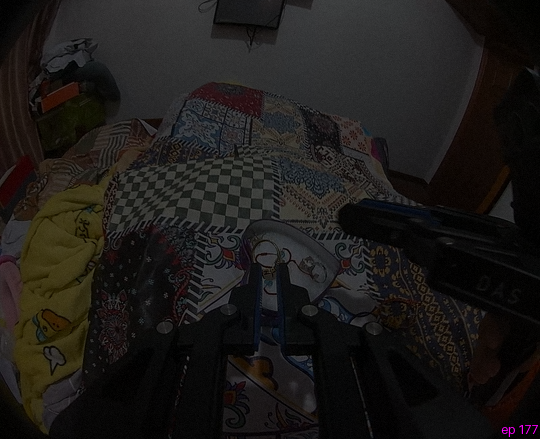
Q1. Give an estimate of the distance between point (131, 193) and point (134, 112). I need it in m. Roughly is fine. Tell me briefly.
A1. Approximately 1.45 metres.

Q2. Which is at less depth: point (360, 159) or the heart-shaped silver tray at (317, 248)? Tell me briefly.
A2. The heart-shaped silver tray at (317, 248) is closer.

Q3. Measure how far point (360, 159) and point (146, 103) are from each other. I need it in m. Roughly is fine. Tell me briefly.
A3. My estimate is 1.47 metres.

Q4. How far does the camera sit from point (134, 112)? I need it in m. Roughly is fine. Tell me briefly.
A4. About 1.17 metres.

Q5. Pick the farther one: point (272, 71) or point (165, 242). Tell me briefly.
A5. That would be point (272, 71).

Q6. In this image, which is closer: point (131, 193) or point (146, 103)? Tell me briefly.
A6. It looks like point (131, 193) is nearer.

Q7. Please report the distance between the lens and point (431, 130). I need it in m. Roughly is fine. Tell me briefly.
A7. That's 1.41 metres.

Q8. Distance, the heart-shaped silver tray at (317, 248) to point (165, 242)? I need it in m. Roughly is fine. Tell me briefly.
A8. Roughly 0.16 metres.

